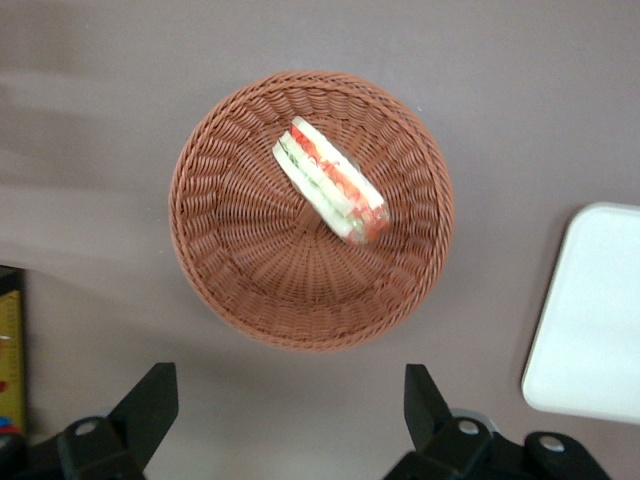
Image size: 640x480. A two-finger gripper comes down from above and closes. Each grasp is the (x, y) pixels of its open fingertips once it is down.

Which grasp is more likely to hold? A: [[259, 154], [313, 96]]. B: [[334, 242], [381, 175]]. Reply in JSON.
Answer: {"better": "B", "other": "slips"}

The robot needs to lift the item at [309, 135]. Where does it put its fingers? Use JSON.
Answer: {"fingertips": [[310, 229], [366, 152]]}

